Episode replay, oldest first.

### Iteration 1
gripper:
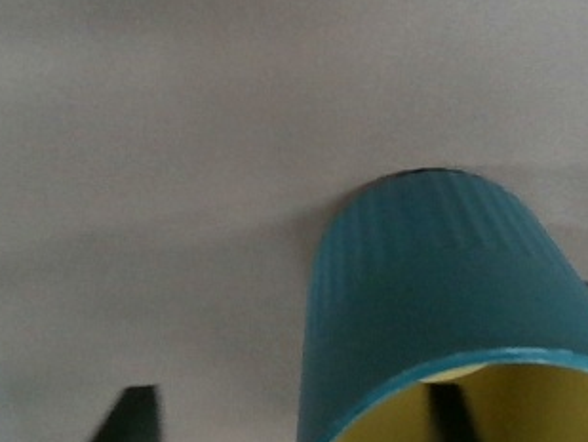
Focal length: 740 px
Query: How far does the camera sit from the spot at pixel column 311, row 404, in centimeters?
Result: 14.3 centimeters
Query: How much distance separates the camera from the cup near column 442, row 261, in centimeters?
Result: 15.7 centimeters
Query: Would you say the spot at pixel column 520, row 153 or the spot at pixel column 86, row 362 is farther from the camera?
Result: the spot at pixel column 86, row 362

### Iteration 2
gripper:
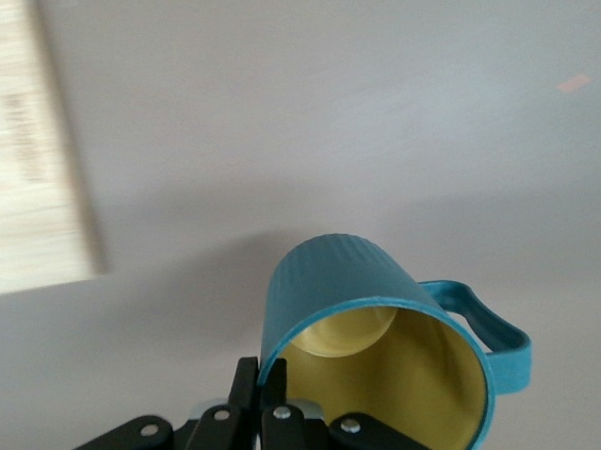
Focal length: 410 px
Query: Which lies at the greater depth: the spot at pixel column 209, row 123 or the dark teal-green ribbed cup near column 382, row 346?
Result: the spot at pixel column 209, row 123
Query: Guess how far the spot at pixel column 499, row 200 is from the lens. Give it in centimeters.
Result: 34.2 centimeters
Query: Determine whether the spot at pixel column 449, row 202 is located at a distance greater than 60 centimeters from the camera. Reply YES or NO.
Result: NO
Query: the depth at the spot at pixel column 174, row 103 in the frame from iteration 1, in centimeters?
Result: 20.3 centimeters

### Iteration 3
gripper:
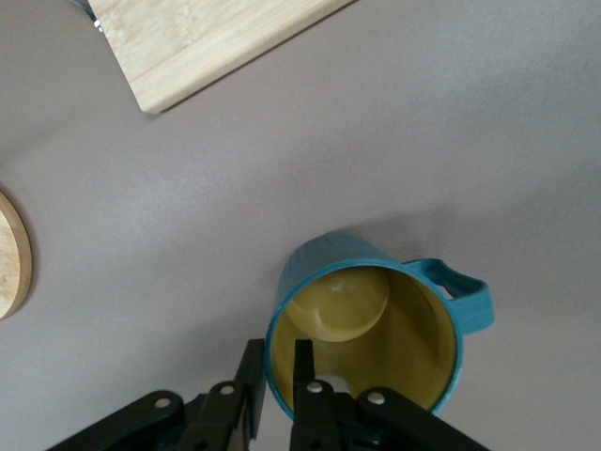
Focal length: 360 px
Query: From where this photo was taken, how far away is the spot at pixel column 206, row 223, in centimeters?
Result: 26.0 centimeters
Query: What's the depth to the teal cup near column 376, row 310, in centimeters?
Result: 22.5 centimeters
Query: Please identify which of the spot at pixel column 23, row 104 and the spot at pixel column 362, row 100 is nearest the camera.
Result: the spot at pixel column 362, row 100
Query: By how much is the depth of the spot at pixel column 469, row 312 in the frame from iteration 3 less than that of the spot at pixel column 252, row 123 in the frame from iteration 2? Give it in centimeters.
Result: 17.6 centimeters
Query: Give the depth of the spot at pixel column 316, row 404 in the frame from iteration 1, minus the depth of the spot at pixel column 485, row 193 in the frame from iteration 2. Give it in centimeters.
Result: -20.1 centimeters
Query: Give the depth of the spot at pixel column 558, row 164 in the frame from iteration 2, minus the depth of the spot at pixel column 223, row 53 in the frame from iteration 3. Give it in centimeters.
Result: 11.5 centimeters
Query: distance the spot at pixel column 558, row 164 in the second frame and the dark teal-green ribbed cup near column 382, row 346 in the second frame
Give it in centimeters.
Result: 23.1 centimeters
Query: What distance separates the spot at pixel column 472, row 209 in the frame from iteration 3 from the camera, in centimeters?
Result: 22.4 centimeters
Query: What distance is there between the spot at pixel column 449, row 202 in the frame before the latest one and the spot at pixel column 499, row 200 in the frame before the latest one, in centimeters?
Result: 4.1 centimeters
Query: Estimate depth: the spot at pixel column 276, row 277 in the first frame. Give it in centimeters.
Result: 22.4 centimeters
